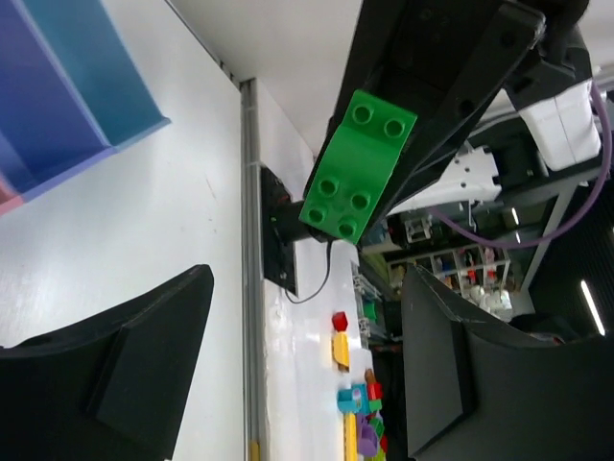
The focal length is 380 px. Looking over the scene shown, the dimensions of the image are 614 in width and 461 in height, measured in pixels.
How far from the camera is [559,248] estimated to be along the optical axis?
13.920ft

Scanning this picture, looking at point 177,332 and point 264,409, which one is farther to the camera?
point 264,409

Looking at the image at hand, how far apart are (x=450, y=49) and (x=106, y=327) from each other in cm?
19.8

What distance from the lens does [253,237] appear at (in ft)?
1.784

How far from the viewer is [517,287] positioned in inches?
202.86

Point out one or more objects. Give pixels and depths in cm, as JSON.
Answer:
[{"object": "blue trays", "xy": [67, 86], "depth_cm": 22.3}]

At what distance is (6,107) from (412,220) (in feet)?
15.030

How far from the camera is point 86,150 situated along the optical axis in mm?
242

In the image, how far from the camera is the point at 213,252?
0.452 metres

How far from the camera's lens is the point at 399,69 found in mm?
212

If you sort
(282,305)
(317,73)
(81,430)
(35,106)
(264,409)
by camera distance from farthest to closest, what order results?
(317,73) > (282,305) > (264,409) > (35,106) > (81,430)

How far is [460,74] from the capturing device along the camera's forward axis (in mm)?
179

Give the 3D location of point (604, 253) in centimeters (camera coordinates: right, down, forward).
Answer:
(281.1, 17.9, 351.6)

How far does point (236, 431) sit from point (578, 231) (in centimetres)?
454.7

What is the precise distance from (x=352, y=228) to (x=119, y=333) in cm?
11.5

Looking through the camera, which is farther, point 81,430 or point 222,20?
point 222,20

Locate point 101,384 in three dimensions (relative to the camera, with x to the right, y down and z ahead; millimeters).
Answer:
(-42, 30, 76)

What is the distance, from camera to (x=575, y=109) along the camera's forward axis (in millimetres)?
343
